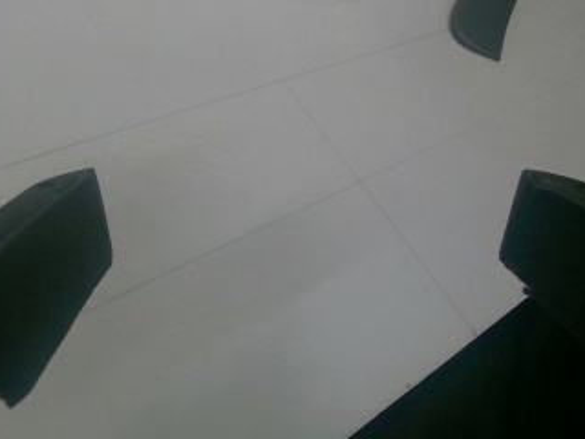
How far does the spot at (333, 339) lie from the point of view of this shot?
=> 7.7 inches.
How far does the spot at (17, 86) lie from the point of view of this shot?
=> 8.9 inches.
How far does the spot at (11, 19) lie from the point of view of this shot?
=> 9.9 inches.
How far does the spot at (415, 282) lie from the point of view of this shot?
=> 8.7 inches.
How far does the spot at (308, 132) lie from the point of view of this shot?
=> 10.1 inches.
